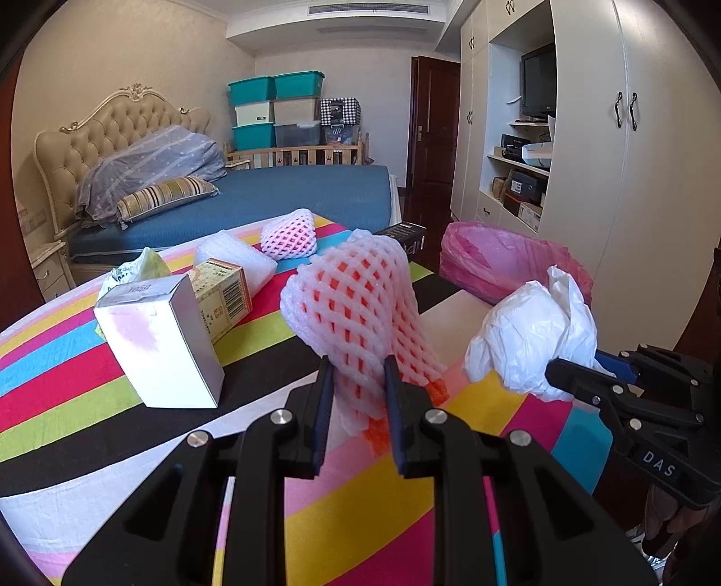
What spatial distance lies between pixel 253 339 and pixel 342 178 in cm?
151.4

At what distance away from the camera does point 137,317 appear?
4.62 inches

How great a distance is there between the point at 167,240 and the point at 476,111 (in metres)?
2.34

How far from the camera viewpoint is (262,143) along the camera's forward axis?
2.90 meters

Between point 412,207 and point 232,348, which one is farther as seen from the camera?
point 412,207

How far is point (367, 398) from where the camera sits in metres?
0.11

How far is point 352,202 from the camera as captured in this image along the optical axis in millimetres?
1081

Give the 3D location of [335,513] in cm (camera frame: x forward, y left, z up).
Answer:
(11.7, 1.4, -11.8)

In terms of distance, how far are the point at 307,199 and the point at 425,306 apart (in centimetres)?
97.5

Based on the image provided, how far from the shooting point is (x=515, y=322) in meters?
0.14

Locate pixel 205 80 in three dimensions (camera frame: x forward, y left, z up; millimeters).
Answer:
(2053, 1749, 2440)

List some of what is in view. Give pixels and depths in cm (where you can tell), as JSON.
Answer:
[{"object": "yellow carton", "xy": [222, 292], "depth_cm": 21.8}, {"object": "white box", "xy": [157, 338], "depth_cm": 12.6}, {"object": "orange-lined foam fruit net", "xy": [360, 306]}]

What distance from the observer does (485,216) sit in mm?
1792

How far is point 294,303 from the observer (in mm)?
115

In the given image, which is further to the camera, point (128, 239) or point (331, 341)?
point (128, 239)

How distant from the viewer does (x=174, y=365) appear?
13.7 cm

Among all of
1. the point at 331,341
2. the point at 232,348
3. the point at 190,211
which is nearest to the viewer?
the point at 331,341

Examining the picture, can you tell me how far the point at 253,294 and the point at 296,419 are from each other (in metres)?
0.22
